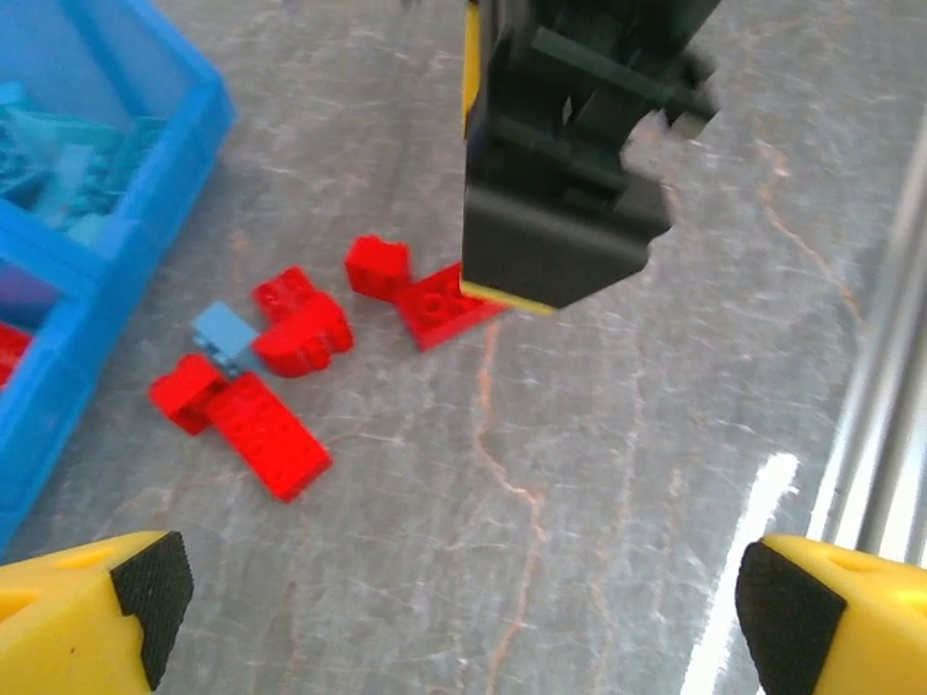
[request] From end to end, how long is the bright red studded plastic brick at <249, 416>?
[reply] Around 0.06 m.
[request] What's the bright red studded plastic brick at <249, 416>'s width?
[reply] Around 0.03 m.
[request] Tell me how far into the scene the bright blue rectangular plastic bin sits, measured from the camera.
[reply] Around 0.34 m.
